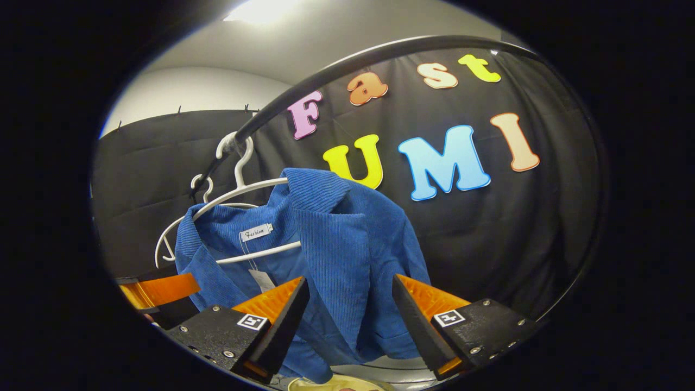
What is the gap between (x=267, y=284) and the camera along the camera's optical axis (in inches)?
9.02

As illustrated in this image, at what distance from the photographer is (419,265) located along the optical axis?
254 millimetres

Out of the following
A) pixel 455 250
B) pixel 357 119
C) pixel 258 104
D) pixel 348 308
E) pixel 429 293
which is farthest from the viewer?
pixel 258 104

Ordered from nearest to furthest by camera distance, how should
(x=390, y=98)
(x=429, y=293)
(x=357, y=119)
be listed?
(x=429, y=293) → (x=390, y=98) → (x=357, y=119)

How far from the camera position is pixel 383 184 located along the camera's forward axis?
0.839 m

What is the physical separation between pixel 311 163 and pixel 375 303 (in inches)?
37.23

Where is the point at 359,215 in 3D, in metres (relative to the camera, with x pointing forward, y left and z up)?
(0.205, -0.012, -0.022)

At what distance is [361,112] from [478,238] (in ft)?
3.083

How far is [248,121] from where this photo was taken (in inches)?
6.06

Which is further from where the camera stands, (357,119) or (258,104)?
(258,104)

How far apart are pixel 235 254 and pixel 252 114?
61.05 inches

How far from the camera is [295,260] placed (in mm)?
244

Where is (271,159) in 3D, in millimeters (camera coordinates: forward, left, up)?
(1077, 526, 311)

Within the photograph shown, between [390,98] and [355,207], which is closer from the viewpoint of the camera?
[355,207]

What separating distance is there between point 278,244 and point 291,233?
30mm

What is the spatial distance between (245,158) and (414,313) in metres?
0.259

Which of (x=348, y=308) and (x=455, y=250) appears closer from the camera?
(x=348, y=308)

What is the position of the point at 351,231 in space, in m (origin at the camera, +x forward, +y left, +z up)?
(0.198, -0.002, -0.042)

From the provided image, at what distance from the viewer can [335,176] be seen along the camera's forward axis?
22.8cm

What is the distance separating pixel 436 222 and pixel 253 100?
7.685ft

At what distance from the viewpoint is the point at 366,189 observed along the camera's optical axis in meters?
0.234

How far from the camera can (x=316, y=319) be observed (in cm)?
26.4

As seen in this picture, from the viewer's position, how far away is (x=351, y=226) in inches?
7.83
